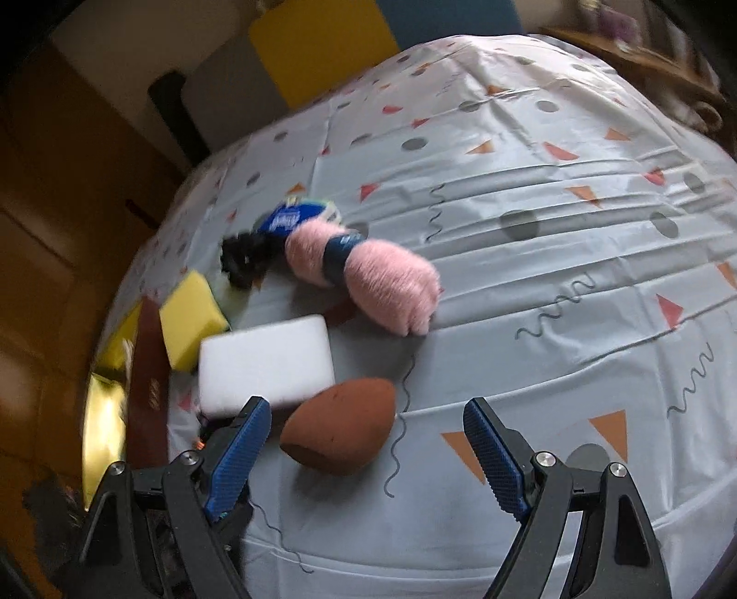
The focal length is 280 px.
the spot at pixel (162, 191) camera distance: 104.3 centimetres
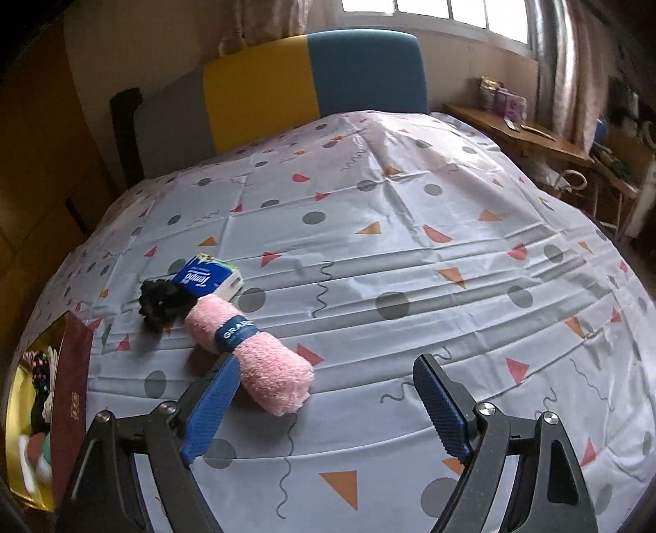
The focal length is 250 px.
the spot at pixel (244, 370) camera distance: 16.1 centimetres
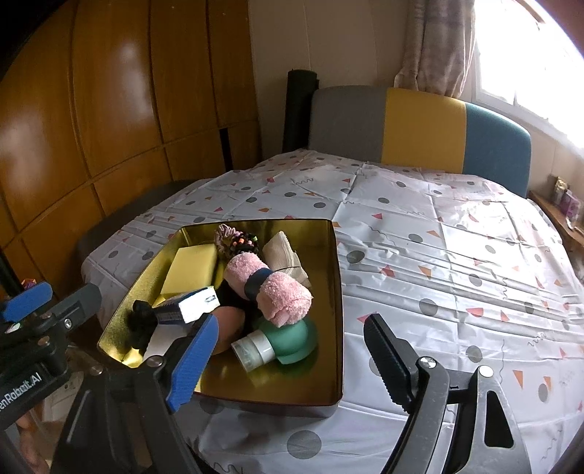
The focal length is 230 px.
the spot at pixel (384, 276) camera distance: 31.4 centimetres
